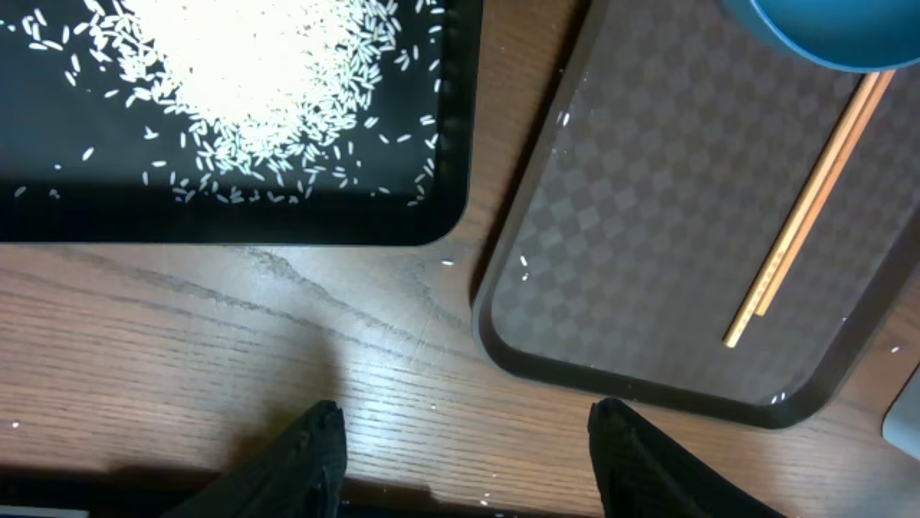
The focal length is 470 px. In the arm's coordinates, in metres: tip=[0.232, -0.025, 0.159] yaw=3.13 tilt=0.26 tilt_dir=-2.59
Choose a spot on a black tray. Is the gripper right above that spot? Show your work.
Black tray: pixel (59, 120)
Where the gripper would land: (398, 239)
Gap right in the image: about -0.146 m
Gap up in the image: about 0.054 m
Image right, in the arm's axes = (cos(yaw), sin(yaw)) = (cos(3.13), sin(3.13)) = (-1.000, 0.012)
Image up, in the arm's axes = (-sin(yaw), cos(yaw)) = (-0.012, -1.000)
Move = gap right * image right + gap up * image up = -0.146 * (-1.000, 0.012) + 0.054 * (-0.012, -1.000) = (0.145, -0.056) m
Target = tip + move = (0.232, -0.025) + (0.145, -0.056) = (0.377, -0.081) m
Length of the move = sqrt(0.145^2 + (-0.056)^2) = 0.155 m
Lined up (within 0.02 m)? 0.155 >= 0.02, so no
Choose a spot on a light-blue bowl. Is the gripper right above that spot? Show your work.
Light-blue bowl: pixel (854, 35)
Where the gripper would land: (398, 239)
Gap right in the image: about 0.241 m
Gap up in the image: about 0.101 m
Image right, in the arm's axes = (cos(yaw), sin(yaw)) = (cos(3.13), sin(3.13)) = (-1.000, 0.012)
Image up, in the arm's axes = (-sin(yaw), cos(yaw)) = (-0.012, -1.000)
Move = gap right * image right + gap up * image up = 0.241 * (-1.000, 0.012) + 0.101 * (-0.012, -1.000) = (-0.242, -0.098) m
Target = tip + move = (0.232, -0.025) + (-0.242, -0.098) = (-0.010, -0.123) m
Length of the move = sqrt((-0.242)^2 + (-0.098)^2) = 0.261 m
Lined up (within 0.02 m)? 0.261 >= 0.02, so no
